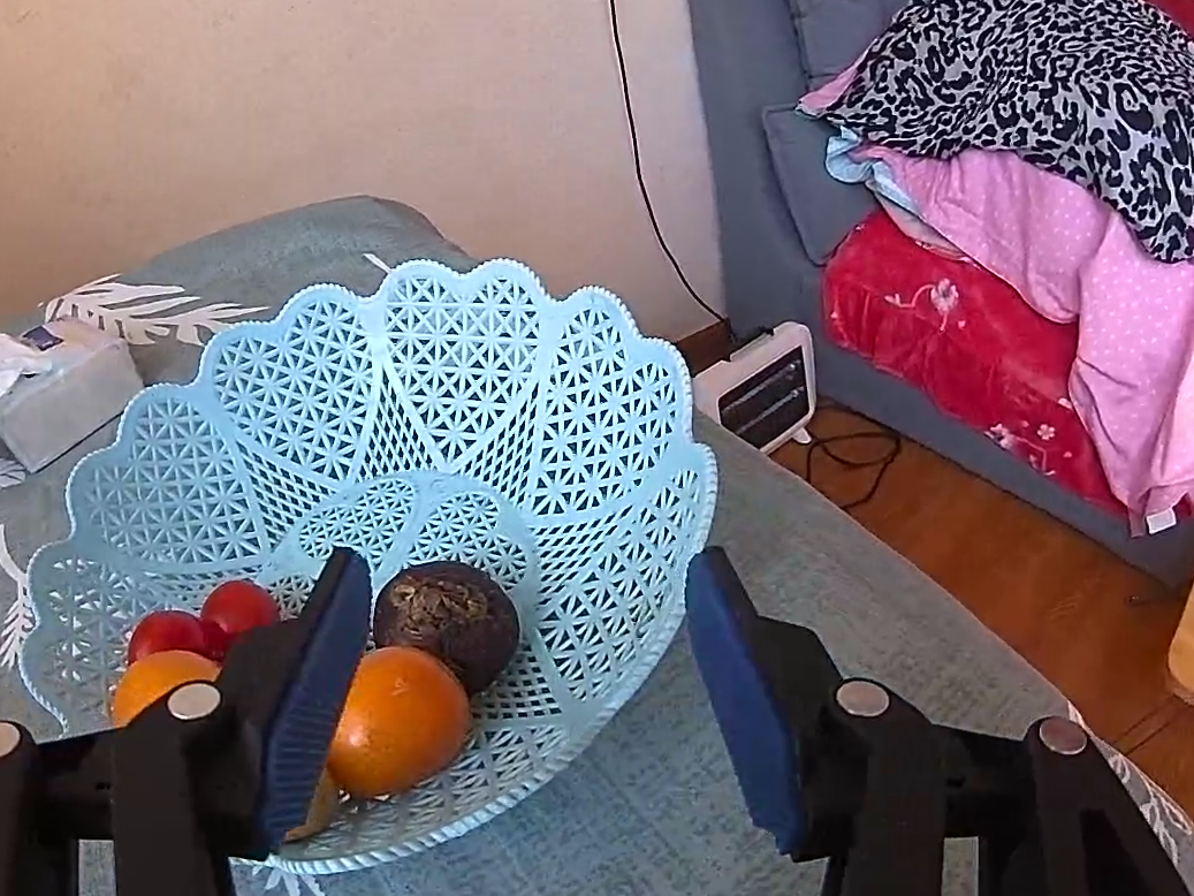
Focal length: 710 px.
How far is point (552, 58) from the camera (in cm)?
123.2
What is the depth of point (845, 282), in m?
1.253
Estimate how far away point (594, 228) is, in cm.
141.6
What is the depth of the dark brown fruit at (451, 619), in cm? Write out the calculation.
Actual size ≈ 4.1 cm
Endpoints: (386, 585), (513, 653)
Size in pixels = √((513 − 386)² + (653 − 585)²) = 144 px
Distance from the camera = focal length × actual size ÷ size in pixels = 710 × 4.1 ÷ 144 = 20.2 cm
